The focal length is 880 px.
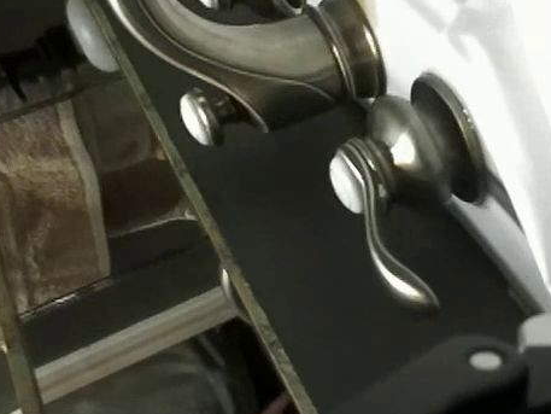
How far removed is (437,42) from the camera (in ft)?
1.259

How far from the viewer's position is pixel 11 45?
0.768m

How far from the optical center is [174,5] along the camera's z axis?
1.406 ft

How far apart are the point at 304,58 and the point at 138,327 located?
74.1 centimetres

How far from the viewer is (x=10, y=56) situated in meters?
0.769

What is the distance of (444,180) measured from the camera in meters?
0.389

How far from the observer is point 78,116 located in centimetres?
81.7

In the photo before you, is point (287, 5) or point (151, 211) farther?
point (151, 211)

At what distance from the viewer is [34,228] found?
86.7 centimetres

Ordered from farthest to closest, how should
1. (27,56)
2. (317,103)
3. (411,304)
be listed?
1. (27,56)
2. (317,103)
3. (411,304)

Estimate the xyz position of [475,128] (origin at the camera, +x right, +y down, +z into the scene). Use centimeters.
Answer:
(8.6, -3.4, 37.5)

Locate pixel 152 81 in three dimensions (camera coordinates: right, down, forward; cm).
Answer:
(-7.0, -7.4, 54.4)

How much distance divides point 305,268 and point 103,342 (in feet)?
2.480

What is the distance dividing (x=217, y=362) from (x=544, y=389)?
166.9 centimetres

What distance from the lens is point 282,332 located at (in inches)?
15.60

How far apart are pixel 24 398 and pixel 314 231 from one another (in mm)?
146

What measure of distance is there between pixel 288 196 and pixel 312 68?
0.067 meters

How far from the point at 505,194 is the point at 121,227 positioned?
593mm

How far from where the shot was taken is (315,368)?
37.9 cm

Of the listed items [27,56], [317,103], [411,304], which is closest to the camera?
[411,304]

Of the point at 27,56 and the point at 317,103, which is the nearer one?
the point at 317,103

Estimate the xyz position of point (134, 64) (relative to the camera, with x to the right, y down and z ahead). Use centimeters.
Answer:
(-8.2, -8.6, 56.1)

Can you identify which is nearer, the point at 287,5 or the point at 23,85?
the point at 287,5
